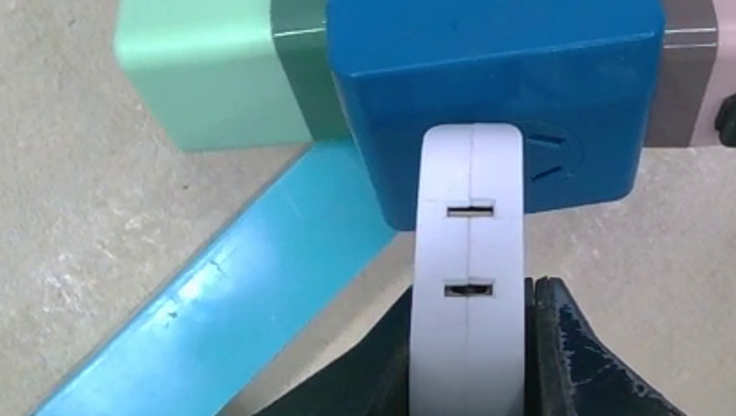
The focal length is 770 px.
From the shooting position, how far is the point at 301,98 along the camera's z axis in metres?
0.166

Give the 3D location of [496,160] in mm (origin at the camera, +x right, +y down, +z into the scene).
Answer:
(20, -7, 119)

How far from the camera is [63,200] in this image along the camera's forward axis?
24.0 cm

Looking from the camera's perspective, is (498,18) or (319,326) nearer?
(498,18)

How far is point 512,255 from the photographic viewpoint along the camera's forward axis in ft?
0.364

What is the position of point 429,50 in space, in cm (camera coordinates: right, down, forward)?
(1.0, -2.6, 12.7)

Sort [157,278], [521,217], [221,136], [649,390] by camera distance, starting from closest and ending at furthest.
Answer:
1. [649,390]
2. [521,217]
3. [221,136]
4. [157,278]

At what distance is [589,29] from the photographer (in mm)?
123

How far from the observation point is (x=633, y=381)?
95mm

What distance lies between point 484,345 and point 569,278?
0.509ft

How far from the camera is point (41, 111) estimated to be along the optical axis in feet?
0.773

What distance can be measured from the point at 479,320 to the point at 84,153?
0.164 metres

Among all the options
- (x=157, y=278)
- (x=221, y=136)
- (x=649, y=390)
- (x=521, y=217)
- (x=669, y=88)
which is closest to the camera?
(x=649, y=390)

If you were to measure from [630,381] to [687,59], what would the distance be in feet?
0.243

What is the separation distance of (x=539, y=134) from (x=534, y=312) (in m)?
0.035

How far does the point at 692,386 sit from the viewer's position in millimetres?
262

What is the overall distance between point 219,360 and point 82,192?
73mm

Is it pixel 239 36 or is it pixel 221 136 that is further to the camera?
pixel 221 136

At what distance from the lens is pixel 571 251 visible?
0.251 meters

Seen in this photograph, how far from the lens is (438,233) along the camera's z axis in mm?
115

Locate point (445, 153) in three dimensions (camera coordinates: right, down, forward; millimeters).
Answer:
(13, -9, 121)

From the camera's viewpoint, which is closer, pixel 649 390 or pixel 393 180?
pixel 649 390

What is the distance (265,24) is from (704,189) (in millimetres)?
169
